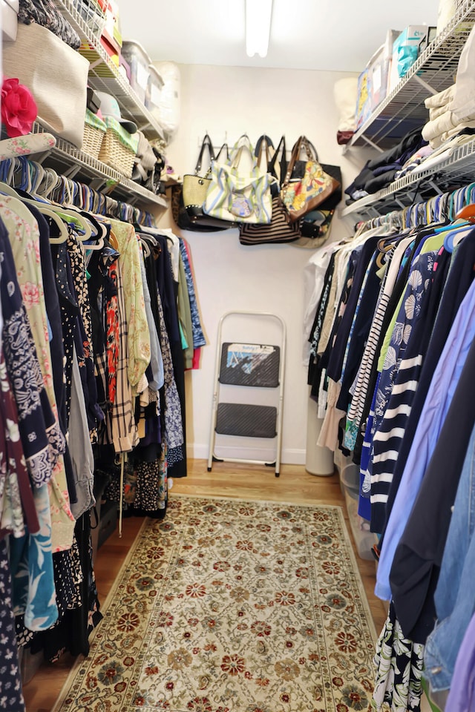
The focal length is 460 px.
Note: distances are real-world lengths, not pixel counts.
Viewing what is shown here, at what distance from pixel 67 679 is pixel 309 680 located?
795 mm

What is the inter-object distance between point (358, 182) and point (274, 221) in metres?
0.55

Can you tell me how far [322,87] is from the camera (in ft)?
9.74

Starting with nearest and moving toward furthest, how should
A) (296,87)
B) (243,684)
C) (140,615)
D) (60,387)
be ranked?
1. (60,387)
2. (243,684)
3. (140,615)
4. (296,87)

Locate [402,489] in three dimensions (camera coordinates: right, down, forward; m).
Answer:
(0.34, 0.28, 0.95)

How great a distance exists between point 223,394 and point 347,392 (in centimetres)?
172

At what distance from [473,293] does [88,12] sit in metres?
1.64

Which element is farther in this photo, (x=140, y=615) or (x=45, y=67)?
(x=140, y=615)

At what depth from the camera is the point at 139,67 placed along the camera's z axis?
2307 mm

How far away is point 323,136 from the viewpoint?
3.01m

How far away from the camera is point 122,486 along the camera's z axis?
208cm

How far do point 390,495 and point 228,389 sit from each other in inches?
90.0

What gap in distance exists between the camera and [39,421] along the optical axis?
2.94 feet

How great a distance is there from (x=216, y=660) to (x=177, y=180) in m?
2.54

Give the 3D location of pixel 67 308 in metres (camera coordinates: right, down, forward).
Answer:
(-0.43, -0.12, 1.16)

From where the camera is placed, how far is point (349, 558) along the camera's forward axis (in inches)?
87.8

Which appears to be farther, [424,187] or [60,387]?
[424,187]

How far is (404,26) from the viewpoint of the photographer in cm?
239

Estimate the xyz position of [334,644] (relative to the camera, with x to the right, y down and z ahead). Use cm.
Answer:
(36, 106, 170)

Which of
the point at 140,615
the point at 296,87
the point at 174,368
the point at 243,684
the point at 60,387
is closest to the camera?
the point at 60,387

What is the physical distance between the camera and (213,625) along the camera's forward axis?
1.77 m

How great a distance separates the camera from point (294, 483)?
9.97 feet

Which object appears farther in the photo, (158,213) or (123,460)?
(158,213)
